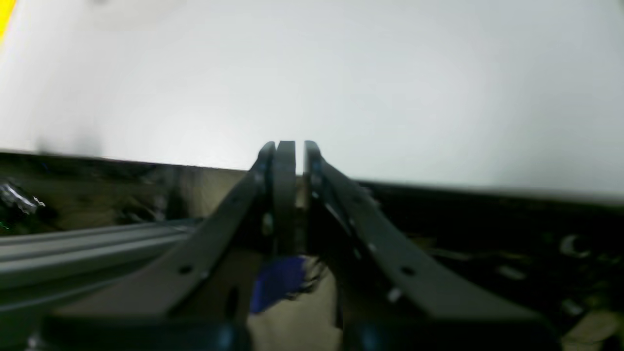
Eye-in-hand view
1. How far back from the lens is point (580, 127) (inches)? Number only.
5.3
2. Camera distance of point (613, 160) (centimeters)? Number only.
13.1
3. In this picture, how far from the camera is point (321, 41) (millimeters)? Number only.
191
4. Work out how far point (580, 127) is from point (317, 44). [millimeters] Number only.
161
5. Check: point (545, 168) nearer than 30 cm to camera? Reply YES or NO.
YES
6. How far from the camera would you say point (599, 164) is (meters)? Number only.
0.133
